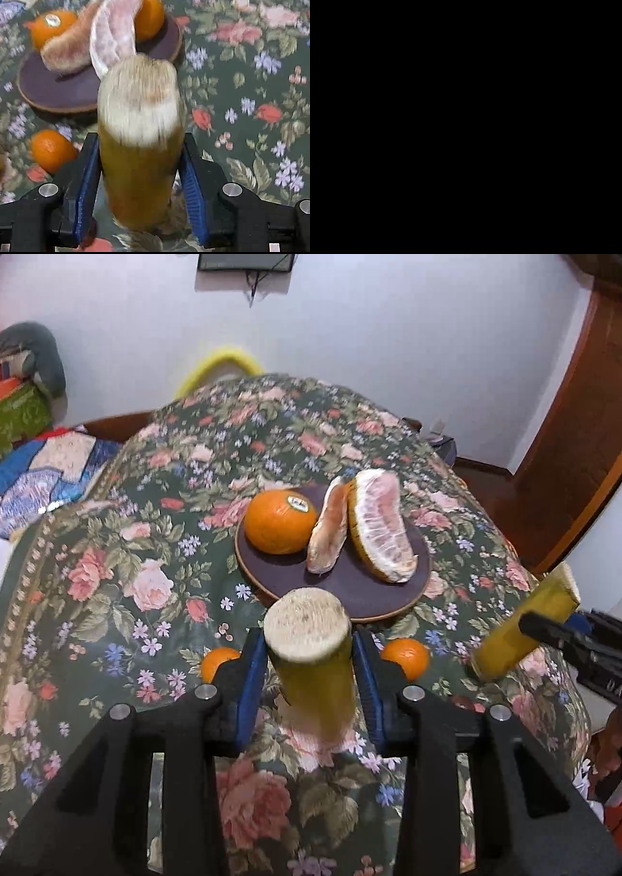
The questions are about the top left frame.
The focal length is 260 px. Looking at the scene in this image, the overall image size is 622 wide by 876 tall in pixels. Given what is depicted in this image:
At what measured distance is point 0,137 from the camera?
0.24 m

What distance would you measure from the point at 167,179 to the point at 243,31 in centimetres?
23.4

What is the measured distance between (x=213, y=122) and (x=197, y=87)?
40 mm

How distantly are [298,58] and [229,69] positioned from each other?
82mm

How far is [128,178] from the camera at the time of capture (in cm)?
10.8

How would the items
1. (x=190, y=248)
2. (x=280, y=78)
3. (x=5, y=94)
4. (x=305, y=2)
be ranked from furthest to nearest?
1. (x=305, y=2)
2. (x=5, y=94)
3. (x=280, y=78)
4. (x=190, y=248)

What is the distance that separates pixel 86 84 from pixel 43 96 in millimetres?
48

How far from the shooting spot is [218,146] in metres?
0.20

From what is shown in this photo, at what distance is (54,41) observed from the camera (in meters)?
0.25

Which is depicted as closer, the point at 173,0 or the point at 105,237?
the point at 105,237

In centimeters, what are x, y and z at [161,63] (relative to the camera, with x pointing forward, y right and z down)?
(10.1, 0.3, -2.4)

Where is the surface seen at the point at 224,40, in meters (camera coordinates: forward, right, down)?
(0.272, 0.078, -0.093)

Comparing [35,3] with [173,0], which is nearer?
[173,0]

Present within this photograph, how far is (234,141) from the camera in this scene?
207 mm

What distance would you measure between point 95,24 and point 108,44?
0.100ft

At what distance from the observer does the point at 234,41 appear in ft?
0.87

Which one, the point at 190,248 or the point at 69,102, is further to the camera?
the point at 69,102

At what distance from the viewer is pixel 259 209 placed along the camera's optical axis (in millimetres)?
73

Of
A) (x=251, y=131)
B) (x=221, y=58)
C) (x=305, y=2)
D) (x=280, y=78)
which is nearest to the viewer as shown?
(x=251, y=131)

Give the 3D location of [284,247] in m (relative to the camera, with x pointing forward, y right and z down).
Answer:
(0.073, 0.043, 0.042)

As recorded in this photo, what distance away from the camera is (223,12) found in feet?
1.03

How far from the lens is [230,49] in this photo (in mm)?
261

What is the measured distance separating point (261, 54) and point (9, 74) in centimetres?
31.0
